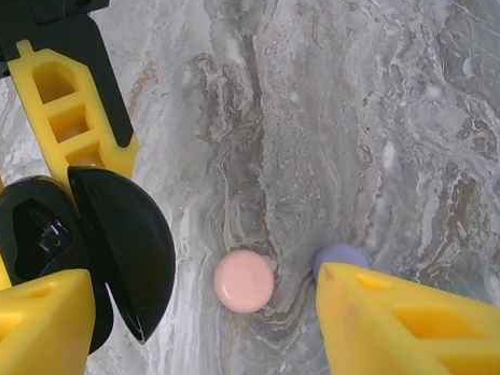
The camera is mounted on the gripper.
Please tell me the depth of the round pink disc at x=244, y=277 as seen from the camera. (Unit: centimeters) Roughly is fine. 34 cm
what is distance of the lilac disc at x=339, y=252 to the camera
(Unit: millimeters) 360 mm
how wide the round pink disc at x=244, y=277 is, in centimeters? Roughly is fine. 5 cm
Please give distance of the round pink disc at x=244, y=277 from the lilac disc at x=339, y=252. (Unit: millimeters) 89 mm
